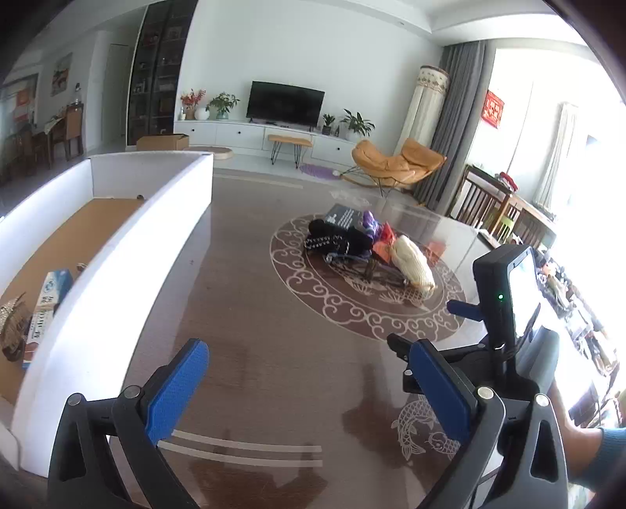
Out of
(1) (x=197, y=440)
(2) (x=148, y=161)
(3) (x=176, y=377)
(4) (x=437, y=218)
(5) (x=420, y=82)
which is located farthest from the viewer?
(5) (x=420, y=82)

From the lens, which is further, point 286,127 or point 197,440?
point 286,127

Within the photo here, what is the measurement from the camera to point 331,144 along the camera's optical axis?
2.608 m

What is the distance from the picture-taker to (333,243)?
0.355 metres

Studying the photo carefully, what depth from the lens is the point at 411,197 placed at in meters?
2.603

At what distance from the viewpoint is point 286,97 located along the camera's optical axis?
2.340 metres

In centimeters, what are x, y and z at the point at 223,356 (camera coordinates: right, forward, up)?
(-7.6, 20.1, -7.4)

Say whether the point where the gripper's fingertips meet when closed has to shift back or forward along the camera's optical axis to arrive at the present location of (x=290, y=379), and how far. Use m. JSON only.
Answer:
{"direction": "forward", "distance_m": 0.068}

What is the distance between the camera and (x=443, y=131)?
7.016 feet

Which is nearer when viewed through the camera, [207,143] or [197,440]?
[197,440]

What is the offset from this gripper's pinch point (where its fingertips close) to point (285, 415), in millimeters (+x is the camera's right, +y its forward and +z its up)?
(-18, 41, -79)

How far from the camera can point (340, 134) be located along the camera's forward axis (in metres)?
2.668

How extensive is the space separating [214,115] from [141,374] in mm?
3217

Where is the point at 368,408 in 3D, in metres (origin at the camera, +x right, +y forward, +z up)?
(0.055, 0.189, -0.121)

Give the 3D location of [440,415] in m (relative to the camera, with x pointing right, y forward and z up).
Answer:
(0.050, 0.070, -0.054)

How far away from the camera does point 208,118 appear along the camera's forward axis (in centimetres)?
240.6

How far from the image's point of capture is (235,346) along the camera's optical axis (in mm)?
212

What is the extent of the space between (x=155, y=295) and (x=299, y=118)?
9.817 feet

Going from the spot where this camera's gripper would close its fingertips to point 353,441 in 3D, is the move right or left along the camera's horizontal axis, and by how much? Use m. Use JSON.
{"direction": "right", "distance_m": 0.039}

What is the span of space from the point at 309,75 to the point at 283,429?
3221 millimetres

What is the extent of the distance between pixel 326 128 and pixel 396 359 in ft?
9.968

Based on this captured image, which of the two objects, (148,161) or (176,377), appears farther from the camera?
(148,161)

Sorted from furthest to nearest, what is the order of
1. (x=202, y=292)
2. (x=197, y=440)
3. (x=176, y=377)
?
(x=202, y=292)
(x=197, y=440)
(x=176, y=377)

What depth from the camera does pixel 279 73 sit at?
84.97 inches

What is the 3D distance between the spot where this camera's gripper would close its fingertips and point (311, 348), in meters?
0.106

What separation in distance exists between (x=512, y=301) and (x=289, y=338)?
201mm

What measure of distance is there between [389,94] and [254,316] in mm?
3290
